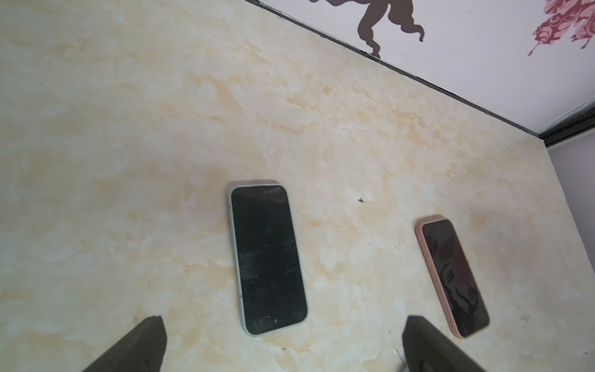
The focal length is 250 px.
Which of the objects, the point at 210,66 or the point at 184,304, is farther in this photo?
the point at 210,66

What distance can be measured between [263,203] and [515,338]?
16.80 inches

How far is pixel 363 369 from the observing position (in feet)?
0.944

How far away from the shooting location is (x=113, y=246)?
0.230m

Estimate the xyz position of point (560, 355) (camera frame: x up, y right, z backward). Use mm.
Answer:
(-252, 414, -426)

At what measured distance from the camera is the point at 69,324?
0.652ft

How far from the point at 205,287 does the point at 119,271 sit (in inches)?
3.16

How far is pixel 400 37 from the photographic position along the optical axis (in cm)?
52.4

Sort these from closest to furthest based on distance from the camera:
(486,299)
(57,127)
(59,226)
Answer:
(59,226) < (57,127) < (486,299)

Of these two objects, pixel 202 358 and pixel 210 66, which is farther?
pixel 210 66

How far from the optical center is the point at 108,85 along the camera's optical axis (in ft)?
0.925

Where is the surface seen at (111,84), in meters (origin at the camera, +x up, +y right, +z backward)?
(0.111, -0.218, -0.283)

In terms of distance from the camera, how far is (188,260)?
0.254 meters

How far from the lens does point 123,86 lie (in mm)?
288

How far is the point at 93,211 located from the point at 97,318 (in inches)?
3.61

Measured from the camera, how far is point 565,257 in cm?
53.5

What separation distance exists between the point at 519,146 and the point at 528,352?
0.432 metres

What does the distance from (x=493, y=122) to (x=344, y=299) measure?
0.570m

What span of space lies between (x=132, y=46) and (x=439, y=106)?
0.558m

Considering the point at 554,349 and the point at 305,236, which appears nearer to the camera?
the point at 305,236

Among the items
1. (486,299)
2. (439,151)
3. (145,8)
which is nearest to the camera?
(145,8)

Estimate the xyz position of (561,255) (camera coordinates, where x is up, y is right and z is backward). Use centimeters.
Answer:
(-13.0, 51.9, -53.2)

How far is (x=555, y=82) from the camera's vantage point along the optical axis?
613 mm
